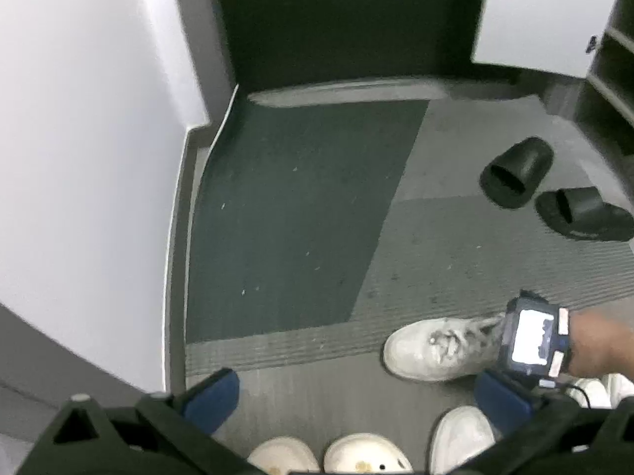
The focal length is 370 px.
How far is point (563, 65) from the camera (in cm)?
78.1
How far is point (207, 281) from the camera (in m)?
0.648
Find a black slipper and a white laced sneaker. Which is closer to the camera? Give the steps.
Black slipper: pixel (577, 213), depth ≈ 70.2 cm
White laced sneaker: pixel (436, 350), depth ≈ 54.7 cm
Comparison: 54.7 < 70.2
Answer: white laced sneaker
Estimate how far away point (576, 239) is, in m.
0.727
